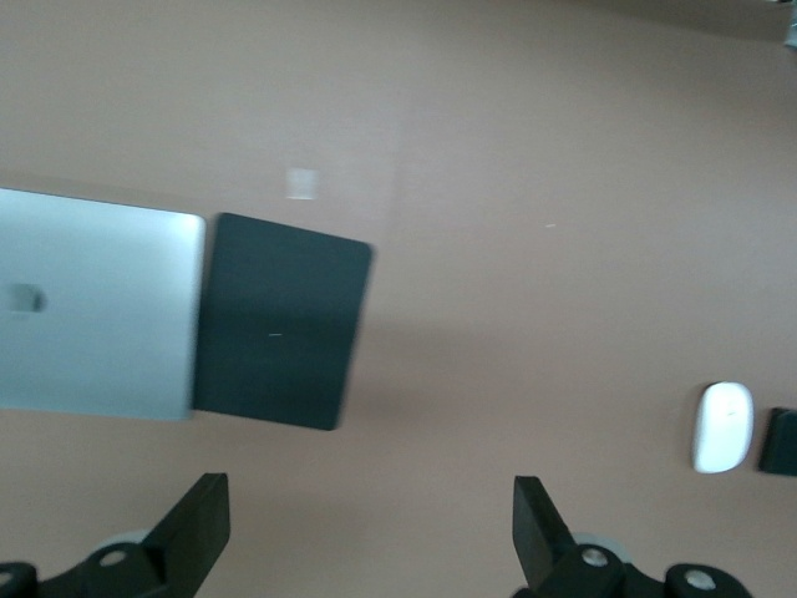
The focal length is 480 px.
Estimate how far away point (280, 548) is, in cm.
54.0
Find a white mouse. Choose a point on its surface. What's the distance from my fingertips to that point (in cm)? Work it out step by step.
Where the fingertips would meet: at (372, 487), depth: about 16.4 cm
White mouse: at (724, 429), depth: about 56.4 cm
Forward = object depth - fingertip depth = 56.4 - 16.4 = 40.0 cm
Right of the fingertips: about 39.0 cm
Down from the fingertips: about 8.5 cm
Distance = sqrt(forward^2 + right^2 + down^2) = sqrt(40.0^2 + 39.0^2 + 8.5^2) = 56.5 cm
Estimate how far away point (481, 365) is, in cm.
53.8
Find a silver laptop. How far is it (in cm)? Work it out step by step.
Location: (101, 279)
Edges: (87, 412), (103, 203)
Apparent size = sqrt((103 - 87)^2 + (412 - 203)^2) = 210 px
True size: about 20.9 cm
Depth = focal length * true size / apparent size = 480 * 20.9 / 210 = 47.8 cm
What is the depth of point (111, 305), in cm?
46.7
